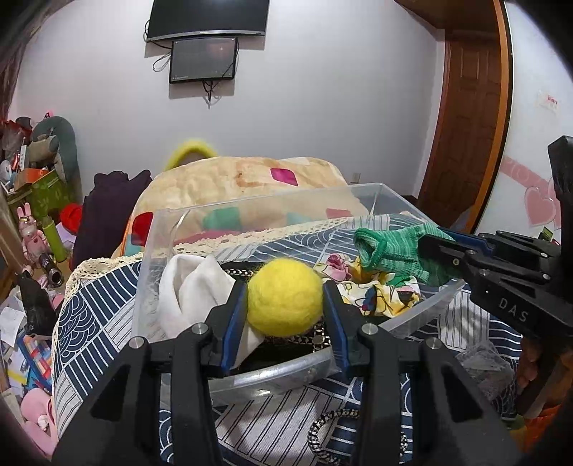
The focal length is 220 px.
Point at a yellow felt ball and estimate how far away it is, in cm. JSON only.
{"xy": [285, 291], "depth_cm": 10.9}
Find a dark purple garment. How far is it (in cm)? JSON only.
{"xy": [108, 208], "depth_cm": 47.1}
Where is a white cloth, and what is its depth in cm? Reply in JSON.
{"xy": [193, 284], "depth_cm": 11.7}
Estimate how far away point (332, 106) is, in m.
1.388
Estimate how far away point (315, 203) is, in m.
0.246
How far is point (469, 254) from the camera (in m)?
0.105
